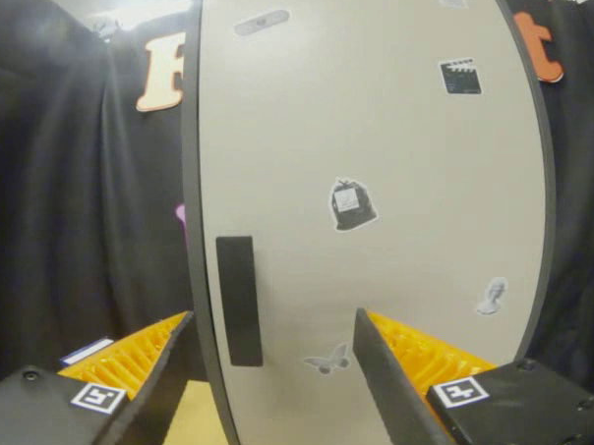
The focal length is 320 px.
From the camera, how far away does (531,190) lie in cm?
24.2

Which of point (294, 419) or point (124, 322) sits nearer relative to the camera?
point (294, 419)

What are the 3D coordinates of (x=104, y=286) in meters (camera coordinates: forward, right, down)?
(0.839, -0.575, 0.240)

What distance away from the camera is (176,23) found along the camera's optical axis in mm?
813

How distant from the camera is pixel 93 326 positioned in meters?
0.77

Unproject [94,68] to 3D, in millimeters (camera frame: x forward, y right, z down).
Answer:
(785, -664, -561)

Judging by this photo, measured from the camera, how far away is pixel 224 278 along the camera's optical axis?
0.26 metres

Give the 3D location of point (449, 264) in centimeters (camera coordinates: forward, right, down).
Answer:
(25.3, 13.0, 4.4)

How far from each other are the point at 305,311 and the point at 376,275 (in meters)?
0.07

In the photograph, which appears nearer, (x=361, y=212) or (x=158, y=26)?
(x=361, y=212)

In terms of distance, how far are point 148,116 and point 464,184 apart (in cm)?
86.9

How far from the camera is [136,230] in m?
0.84

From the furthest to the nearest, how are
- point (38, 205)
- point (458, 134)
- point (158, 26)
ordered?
point (158, 26) → point (38, 205) → point (458, 134)

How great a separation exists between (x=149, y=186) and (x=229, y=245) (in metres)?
0.69

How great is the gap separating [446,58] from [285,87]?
0.499 ft

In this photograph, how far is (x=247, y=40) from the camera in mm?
239

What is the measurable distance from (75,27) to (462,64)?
108.9 cm

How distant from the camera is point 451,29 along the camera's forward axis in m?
0.23

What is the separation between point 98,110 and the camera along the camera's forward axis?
0.83 meters

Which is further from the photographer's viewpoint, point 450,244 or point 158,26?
point 158,26

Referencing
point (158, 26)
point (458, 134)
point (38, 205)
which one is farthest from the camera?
point (158, 26)

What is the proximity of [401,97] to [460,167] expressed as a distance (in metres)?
0.08

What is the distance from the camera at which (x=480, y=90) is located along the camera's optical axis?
0.23 m
